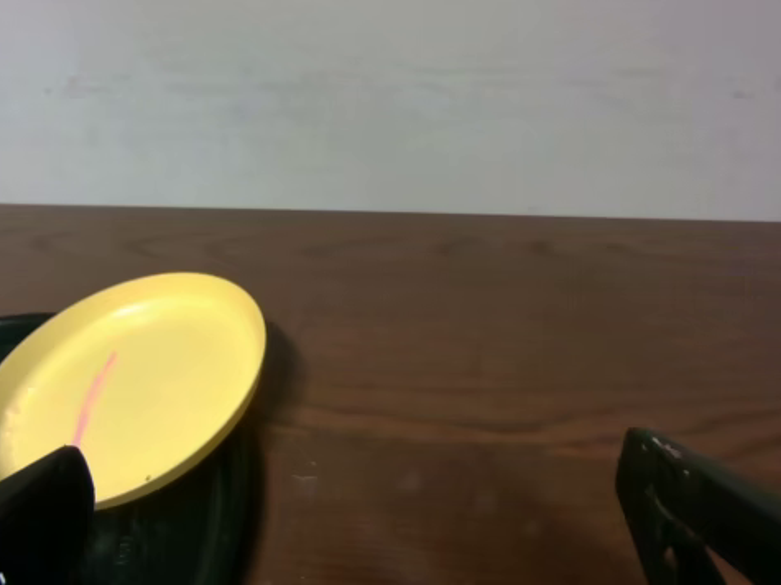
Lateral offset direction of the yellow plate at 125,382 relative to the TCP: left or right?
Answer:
left
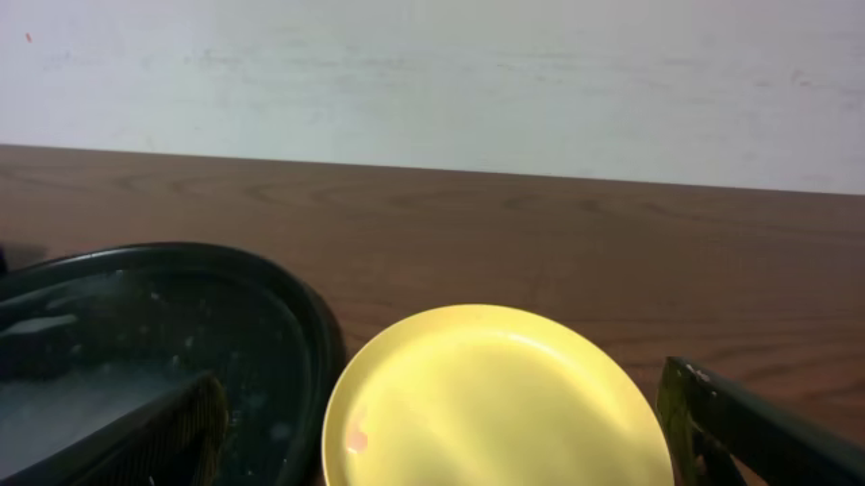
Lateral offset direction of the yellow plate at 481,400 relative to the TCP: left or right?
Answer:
right
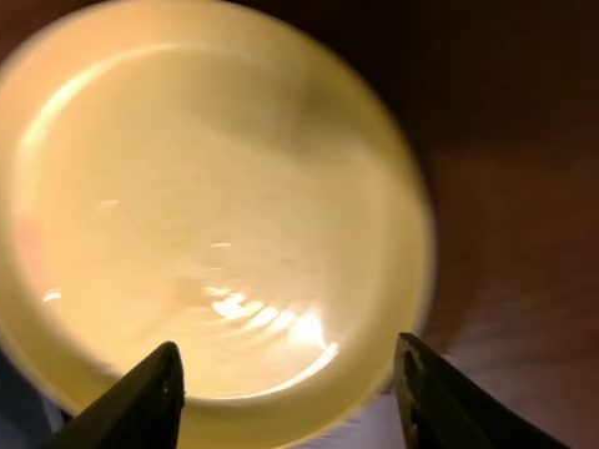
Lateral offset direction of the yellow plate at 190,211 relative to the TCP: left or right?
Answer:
left
